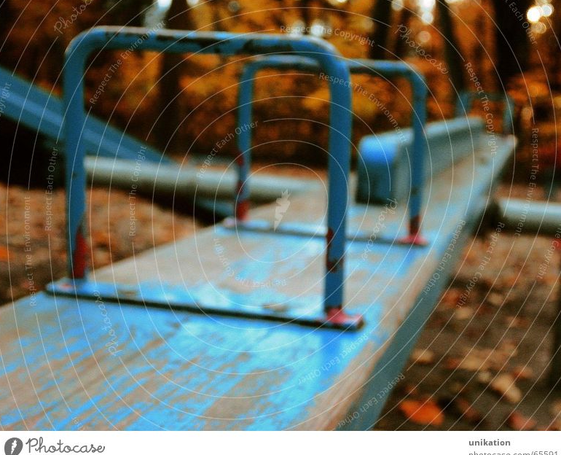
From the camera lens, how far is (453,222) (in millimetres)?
2204

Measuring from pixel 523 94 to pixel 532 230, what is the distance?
12.3ft

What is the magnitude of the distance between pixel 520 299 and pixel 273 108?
4435 mm

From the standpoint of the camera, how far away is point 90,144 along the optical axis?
3.76 meters

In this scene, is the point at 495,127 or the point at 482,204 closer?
the point at 482,204

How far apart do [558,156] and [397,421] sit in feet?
17.6

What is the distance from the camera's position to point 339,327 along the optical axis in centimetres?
122

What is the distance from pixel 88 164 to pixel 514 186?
6428 millimetres

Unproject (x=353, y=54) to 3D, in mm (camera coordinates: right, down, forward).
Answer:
(738, -1743, 6475)

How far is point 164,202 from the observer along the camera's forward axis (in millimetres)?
4150

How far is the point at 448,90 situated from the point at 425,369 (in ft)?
20.5

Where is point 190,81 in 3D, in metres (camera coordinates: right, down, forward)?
(-0.87, -1.40, 6.18)

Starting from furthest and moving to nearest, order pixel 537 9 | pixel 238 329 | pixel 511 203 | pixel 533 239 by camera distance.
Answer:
pixel 533 239, pixel 537 9, pixel 511 203, pixel 238 329

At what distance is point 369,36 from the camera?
7046mm

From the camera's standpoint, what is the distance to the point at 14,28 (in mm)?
5662

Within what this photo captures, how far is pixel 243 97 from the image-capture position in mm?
2101

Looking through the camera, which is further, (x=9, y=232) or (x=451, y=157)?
(x=451, y=157)

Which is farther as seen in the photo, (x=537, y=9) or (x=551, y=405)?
(x=537, y=9)

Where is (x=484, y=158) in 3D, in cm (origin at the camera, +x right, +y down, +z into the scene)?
(131, -44, 414)

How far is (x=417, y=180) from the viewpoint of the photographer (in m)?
2.06

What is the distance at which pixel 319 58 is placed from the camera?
1.17m

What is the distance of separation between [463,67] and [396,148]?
5527mm

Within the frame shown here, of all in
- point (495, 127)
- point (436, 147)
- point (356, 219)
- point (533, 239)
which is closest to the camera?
point (356, 219)
